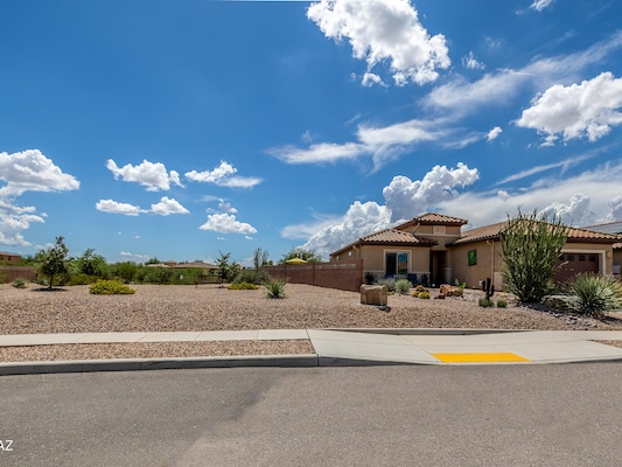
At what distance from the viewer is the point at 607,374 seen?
24.8 feet

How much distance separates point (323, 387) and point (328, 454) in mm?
2239

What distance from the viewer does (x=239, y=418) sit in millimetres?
4999

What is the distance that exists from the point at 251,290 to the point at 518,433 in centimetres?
1840

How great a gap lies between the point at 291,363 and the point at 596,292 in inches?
445

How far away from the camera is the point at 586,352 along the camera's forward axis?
913cm

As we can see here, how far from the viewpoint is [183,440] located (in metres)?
4.34

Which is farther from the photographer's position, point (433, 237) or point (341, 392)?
point (433, 237)

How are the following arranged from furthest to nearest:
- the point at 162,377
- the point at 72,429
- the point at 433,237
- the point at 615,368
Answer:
the point at 433,237 > the point at 615,368 > the point at 162,377 > the point at 72,429

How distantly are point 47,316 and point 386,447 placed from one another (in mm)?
10327

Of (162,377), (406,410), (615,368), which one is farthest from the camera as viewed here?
(615,368)

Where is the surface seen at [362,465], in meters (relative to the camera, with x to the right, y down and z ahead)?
(0.46, 2.10, 3.91)

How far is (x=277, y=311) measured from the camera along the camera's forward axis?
12145mm

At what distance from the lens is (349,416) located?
5148 mm

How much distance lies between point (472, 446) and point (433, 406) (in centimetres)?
118

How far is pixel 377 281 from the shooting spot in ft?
82.1

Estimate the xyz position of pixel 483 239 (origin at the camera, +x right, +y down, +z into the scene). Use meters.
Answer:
(9.62, 0.38, 24.45)

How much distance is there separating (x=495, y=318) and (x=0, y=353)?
11959 mm

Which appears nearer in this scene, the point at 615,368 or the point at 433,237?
the point at 615,368

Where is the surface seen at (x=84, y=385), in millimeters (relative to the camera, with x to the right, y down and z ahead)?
(-3321, 2238, 6130)

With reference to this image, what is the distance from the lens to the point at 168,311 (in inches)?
477

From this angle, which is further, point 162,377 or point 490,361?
point 490,361

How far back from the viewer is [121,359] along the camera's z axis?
287 inches
